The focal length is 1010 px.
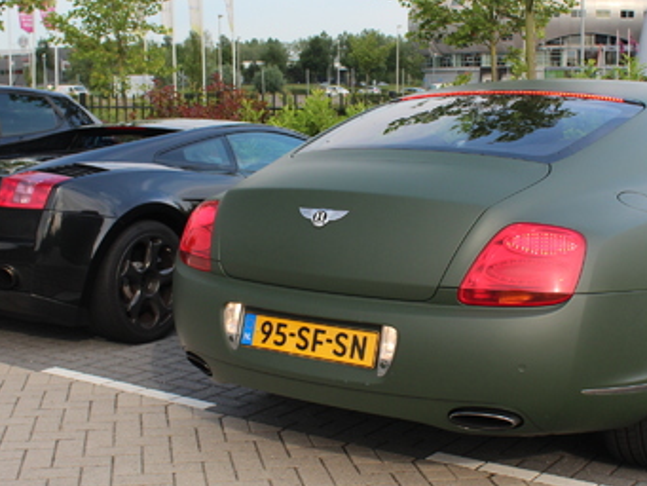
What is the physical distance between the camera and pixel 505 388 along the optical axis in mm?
3239

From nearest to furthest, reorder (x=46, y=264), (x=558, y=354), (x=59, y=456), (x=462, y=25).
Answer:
(x=558, y=354), (x=59, y=456), (x=46, y=264), (x=462, y=25)

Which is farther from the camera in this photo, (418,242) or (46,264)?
(46,264)

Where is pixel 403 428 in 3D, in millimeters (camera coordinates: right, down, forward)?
(347, 803, 4393)

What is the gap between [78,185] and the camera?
18.4 feet

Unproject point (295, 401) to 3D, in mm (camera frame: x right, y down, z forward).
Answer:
(-133, 746, 4781)

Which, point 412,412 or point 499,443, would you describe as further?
point 499,443

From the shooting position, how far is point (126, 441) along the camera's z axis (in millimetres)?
4241

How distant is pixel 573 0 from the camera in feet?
56.4

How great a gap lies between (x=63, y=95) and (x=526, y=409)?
6961 millimetres

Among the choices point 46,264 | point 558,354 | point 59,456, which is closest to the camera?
point 558,354

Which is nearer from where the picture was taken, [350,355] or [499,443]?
[350,355]

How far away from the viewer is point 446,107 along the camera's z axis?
176 inches

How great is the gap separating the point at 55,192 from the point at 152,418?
1599 mm

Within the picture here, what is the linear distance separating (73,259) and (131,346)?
26.8 inches

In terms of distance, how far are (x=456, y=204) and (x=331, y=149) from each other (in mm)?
966

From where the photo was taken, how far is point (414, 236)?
11.1 feet

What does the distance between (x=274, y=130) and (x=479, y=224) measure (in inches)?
164

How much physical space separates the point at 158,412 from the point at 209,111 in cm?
1186

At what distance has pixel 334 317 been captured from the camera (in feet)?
11.4

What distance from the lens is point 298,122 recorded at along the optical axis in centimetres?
1333

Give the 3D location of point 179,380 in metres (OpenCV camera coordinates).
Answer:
(-0.73, 0.70, 5.18)

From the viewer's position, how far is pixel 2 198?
220 inches
